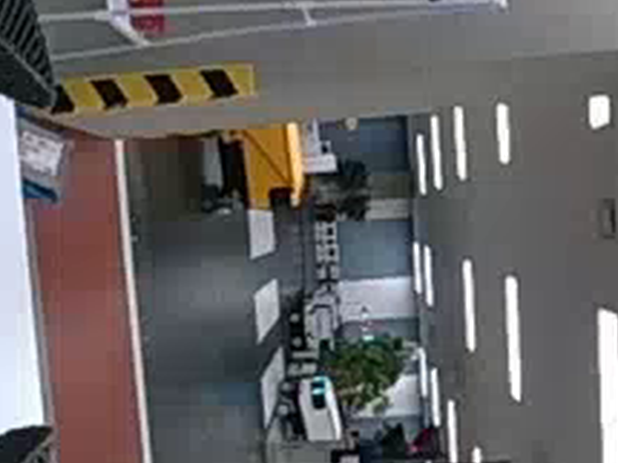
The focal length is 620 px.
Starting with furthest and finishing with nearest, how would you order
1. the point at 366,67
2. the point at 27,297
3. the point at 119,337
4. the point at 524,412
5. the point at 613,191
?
the point at 524,412 > the point at 613,191 > the point at 119,337 > the point at 366,67 > the point at 27,297

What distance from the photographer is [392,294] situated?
1094.9 cm

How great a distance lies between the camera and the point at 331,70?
2.064 m

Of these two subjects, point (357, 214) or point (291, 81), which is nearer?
point (291, 81)

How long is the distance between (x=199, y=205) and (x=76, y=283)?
2240 mm

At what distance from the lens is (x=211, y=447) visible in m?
4.447

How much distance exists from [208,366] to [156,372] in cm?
117.8

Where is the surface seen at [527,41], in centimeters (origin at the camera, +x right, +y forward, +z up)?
(68.9, 200.4, 59.8)

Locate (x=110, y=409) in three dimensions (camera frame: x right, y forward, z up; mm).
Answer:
(-895, 2753, -805)

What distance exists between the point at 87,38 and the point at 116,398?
5.277 feet

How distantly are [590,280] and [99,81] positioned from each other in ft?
11.504

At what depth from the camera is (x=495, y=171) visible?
6.923m

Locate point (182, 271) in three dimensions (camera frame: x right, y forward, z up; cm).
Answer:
(-83.3, 407.9, -26.8)

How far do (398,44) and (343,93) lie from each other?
0.308m

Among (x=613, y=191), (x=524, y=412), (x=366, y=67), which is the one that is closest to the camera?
(x=366, y=67)

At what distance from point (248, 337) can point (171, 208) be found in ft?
8.345

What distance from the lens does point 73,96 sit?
7.025ft

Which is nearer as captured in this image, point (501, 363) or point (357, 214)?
point (501, 363)

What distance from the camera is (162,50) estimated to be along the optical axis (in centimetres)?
207.3

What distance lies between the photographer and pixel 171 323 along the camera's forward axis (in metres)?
3.755

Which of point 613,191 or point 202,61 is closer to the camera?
point 202,61

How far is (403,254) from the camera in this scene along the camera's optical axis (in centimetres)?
1092.4

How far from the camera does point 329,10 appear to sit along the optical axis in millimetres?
2036
